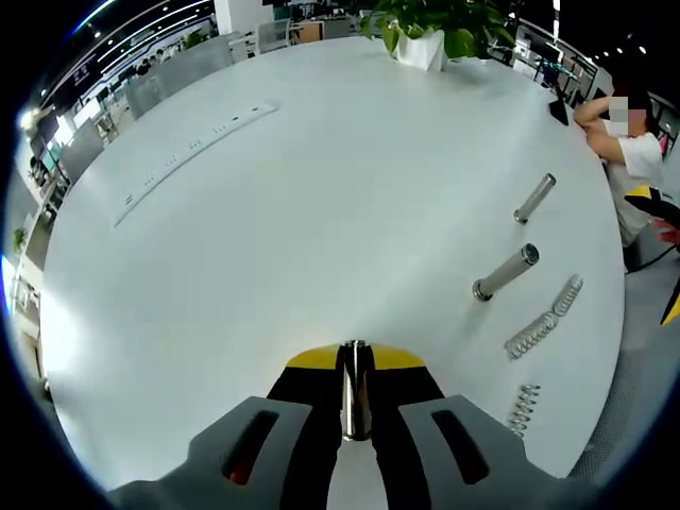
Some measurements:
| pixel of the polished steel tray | not in this picture |
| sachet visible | false |
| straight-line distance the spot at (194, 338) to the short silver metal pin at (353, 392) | 4 inches |
